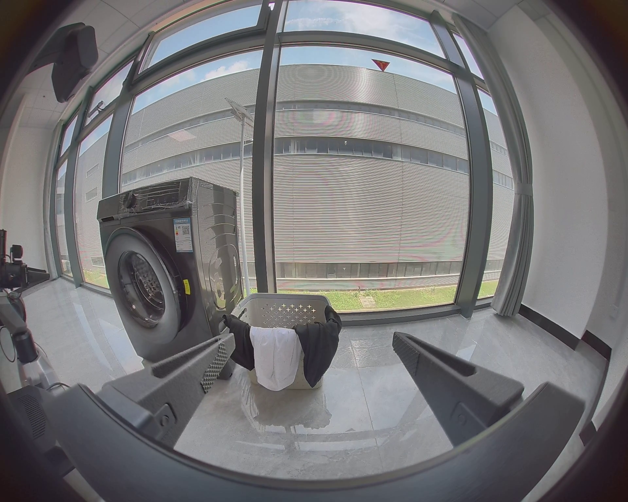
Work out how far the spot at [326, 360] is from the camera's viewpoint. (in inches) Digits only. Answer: 19.7
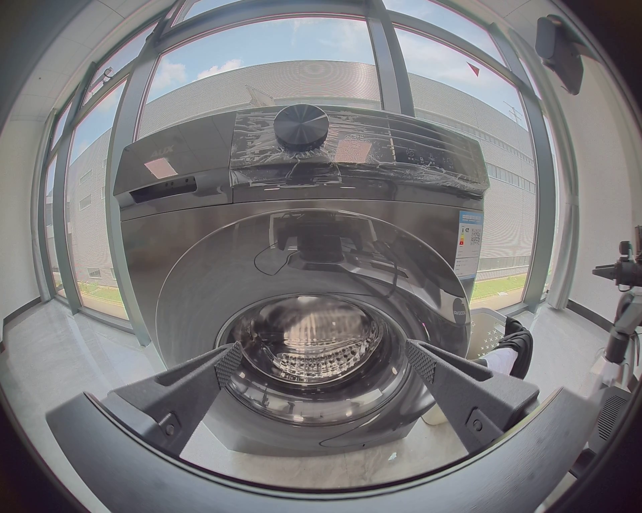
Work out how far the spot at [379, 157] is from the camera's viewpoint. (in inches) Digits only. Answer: 7.4
